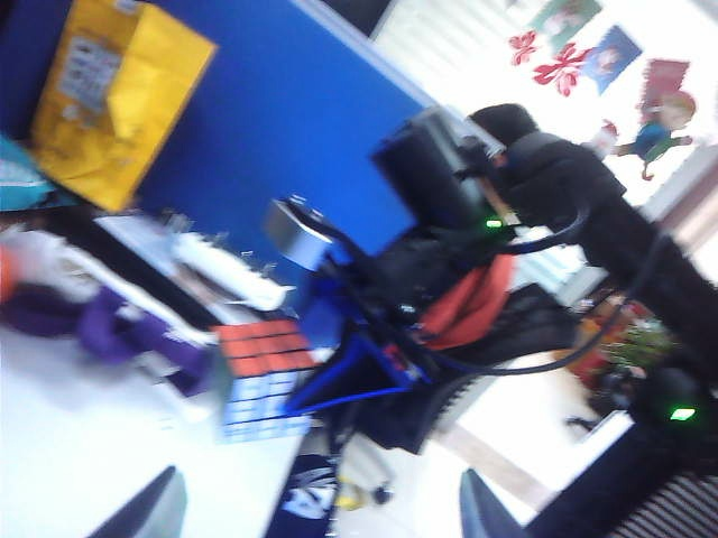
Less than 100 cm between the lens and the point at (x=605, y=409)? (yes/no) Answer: no
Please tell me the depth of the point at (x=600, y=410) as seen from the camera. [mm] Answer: roughly 3522 mm
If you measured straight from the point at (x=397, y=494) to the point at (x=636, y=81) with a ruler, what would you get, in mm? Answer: roughly 1718 mm
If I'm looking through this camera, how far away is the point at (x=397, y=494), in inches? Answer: roughly 79.2 in
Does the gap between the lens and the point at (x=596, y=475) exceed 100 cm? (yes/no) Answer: no
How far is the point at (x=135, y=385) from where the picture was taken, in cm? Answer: roughly 59.3 cm
